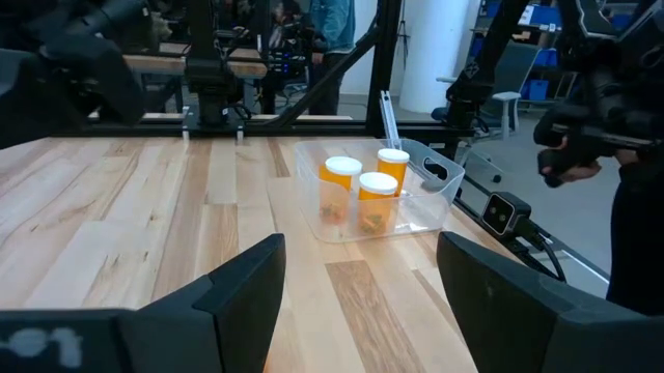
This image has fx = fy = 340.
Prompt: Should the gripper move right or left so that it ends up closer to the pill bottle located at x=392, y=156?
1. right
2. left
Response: 1. right

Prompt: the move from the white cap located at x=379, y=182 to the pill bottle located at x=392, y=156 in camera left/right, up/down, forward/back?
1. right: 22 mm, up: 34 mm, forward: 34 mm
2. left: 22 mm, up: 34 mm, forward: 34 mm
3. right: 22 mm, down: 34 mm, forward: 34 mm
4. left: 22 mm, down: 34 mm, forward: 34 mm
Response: 1. right: 22 mm, up: 34 mm, forward: 34 mm

